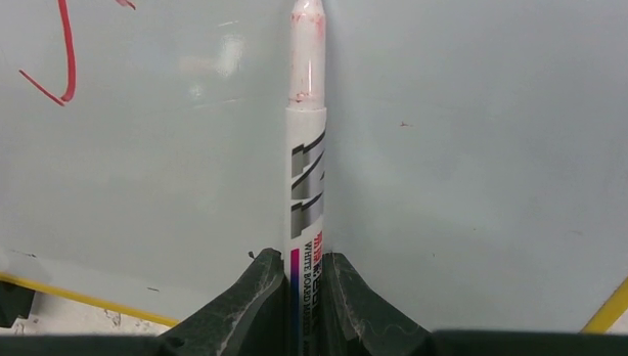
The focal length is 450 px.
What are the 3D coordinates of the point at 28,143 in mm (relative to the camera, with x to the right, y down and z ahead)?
(-105, -13, 161)

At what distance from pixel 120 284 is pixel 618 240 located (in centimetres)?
20.1

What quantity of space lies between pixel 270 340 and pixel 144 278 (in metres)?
0.131

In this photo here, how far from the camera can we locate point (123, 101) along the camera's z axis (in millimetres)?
138

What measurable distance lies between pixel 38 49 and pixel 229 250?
3.60 inches

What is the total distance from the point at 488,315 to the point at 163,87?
0.135 meters

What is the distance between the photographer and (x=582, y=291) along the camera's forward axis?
5.52 inches

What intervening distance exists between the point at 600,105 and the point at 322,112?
6.5 centimetres

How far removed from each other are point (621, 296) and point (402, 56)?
10.4 cm

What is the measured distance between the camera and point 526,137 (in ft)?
0.369

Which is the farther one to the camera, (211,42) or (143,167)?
(143,167)

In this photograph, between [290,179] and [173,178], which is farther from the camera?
[173,178]

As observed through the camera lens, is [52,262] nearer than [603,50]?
No

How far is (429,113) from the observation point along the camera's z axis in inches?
4.53

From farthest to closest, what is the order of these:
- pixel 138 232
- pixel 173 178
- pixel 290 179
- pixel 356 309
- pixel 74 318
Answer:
pixel 74 318, pixel 138 232, pixel 173 178, pixel 290 179, pixel 356 309

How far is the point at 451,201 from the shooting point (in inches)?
5.14

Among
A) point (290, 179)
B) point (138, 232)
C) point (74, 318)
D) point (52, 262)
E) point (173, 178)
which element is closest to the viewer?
point (290, 179)

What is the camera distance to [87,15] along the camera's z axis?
0.400 ft

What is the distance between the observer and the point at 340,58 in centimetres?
11.2

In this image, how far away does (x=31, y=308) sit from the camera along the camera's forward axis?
25.5cm

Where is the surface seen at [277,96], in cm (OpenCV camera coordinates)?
(-1.0, -2.2, 12.3)

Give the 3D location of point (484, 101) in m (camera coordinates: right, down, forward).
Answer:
(0.042, -0.018, 0.109)

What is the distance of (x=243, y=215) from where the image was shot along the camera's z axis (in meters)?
0.157
